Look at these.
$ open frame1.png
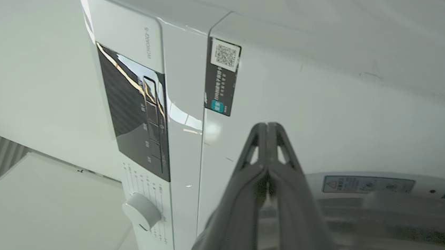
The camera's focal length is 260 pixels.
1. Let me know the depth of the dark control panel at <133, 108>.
29.5 centimeters, roughly.
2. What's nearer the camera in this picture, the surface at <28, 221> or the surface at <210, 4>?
Looks like the surface at <210, 4>.
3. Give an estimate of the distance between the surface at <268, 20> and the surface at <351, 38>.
It comes to 8.0 centimeters.
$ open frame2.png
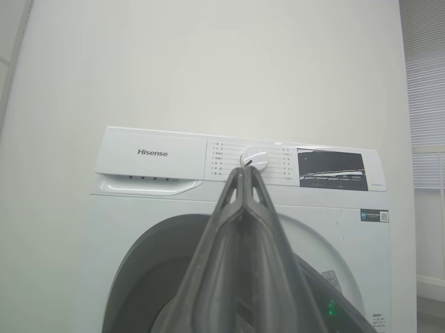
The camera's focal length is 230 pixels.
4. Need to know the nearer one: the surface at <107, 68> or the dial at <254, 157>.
The dial at <254, 157> is nearer the lens.
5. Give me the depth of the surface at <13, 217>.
The depth is 96.8 centimeters.
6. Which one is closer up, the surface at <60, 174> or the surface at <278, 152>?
The nearer one is the surface at <278, 152>.
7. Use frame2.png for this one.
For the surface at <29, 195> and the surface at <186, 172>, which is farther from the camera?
The surface at <29, 195>.
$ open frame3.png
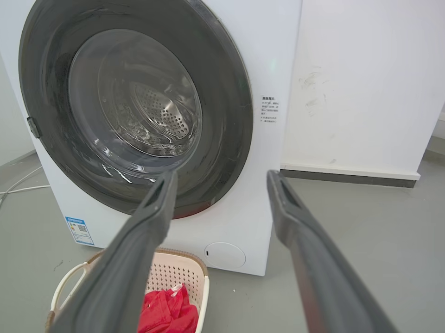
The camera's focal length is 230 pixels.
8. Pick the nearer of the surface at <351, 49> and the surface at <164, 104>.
The surface at <164, 104> is closer to the camera.
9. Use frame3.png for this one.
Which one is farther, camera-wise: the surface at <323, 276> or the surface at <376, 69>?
Probably the surface at <376, 69>.
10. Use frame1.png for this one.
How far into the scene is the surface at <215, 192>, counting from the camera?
Looks like 31.7 centimeters.
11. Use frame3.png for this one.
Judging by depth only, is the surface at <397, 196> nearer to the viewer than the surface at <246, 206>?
No
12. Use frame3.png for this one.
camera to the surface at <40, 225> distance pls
I'd estimate 87.5 centimeters.
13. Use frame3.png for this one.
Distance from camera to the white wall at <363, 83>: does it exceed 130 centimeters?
No
